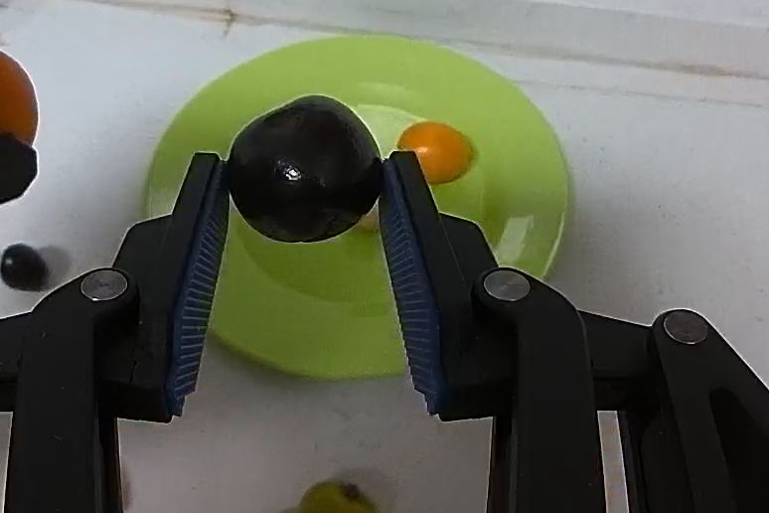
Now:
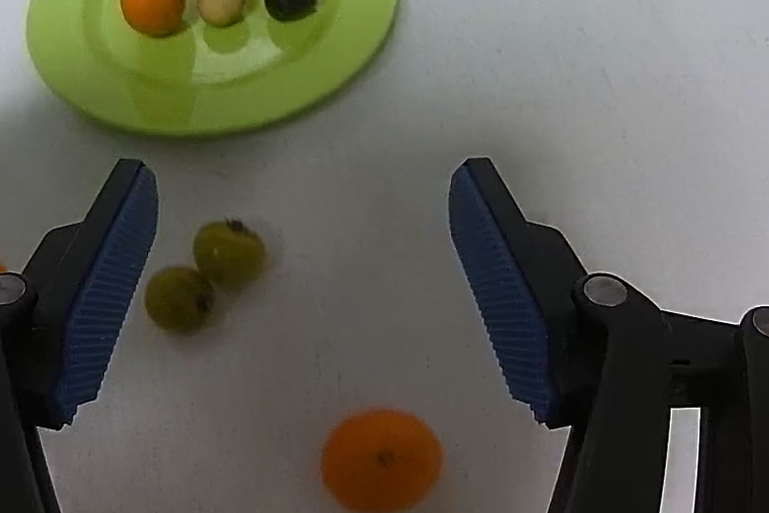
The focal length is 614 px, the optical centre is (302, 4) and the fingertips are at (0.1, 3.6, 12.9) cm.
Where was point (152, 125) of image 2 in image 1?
[275, 355]
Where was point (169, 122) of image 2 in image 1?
[294, 354]
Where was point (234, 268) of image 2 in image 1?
out of view
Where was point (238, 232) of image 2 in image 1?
[353, 499]
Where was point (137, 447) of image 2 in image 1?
out of view
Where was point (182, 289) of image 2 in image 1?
out of view
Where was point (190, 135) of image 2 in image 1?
[315, 375]
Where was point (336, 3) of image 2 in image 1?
[498, 218]
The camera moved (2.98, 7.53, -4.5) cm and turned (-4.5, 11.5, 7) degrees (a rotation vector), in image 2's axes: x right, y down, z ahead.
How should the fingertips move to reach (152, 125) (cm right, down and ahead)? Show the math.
Same point in image 1: (275, 355)
Lens distortion: too large to triangulate
Estimated depth ≈ 28.0 cm
Right of the camera ≈ -7.1 cm
Down from the camera ≈ 5.7 cm
Offset = (right, down, depth) - fingertips = (-7.1, 5.7, 28.0) - (0.1, 3.6, 12.9) = (-7.2, 2.1, 15.1) cm
Between the fingers? no
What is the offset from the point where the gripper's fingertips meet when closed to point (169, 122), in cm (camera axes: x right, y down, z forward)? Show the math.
Same point in image 1: (294, 354)
Lens distortion: too large to triangulate
Estimated depth ≈ 28.4 cm
Right of the camera ≈ -6.3 cm
Down from the camera ≈ 5.7 cm
Offset = (right, down, depth) - fingertips = (-6.3, 5.7, 28.4) - (0.1, 3.6, 12.9) = (-6.4, 2.1, 15.5) cm
Between the fingers? no
